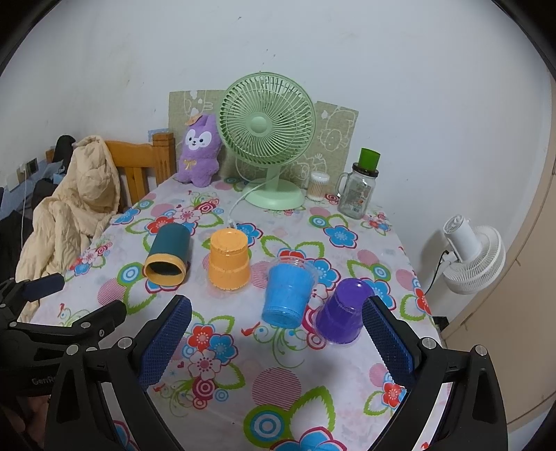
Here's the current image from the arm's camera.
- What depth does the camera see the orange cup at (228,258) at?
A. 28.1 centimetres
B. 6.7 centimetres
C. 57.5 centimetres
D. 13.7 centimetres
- A
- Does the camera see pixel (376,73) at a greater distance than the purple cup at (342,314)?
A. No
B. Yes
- B
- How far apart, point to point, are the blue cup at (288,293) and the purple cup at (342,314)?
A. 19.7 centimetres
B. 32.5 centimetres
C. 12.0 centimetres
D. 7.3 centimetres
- D
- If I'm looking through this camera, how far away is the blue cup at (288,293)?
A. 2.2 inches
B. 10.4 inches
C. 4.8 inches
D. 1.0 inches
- B
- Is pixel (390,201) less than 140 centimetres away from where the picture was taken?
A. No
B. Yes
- B
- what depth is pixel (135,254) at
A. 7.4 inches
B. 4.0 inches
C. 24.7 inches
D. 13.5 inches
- D
